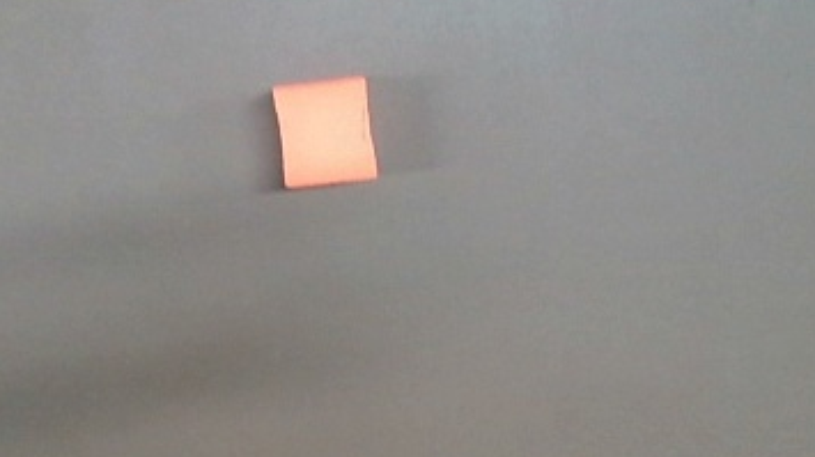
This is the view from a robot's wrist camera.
Operator: For a two-finger grasp, how wide is the orange block?
Robot: Approximately 5.6 cm.
Operator: I want to know how far the orange block is from the camera.
Robot: About 57.1 cm.
